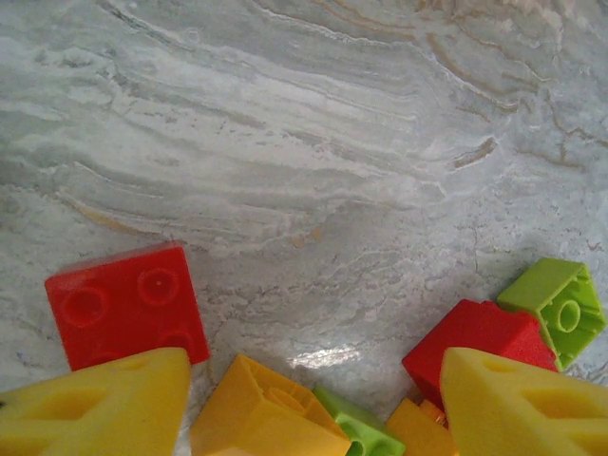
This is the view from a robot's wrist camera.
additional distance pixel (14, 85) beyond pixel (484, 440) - 25mm
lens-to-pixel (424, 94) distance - 141mm
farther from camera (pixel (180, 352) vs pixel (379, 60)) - Pixel (379, 60)
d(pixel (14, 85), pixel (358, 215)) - 107mm
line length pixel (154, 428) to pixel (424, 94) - 136mm
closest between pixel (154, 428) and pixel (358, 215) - Pixel (154, 428)
